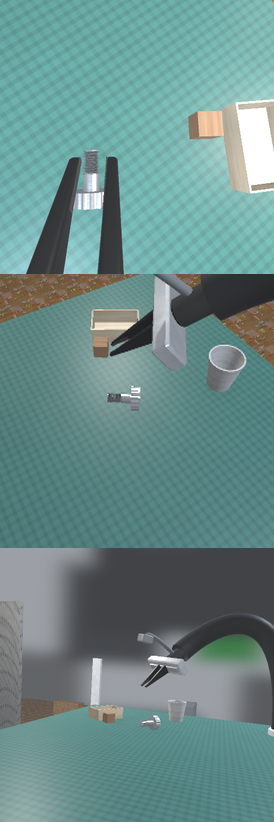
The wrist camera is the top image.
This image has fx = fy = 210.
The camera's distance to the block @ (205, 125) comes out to 10.4 inches.
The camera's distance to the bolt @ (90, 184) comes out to 9.4 inches.
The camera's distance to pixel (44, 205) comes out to 10.3 inches.
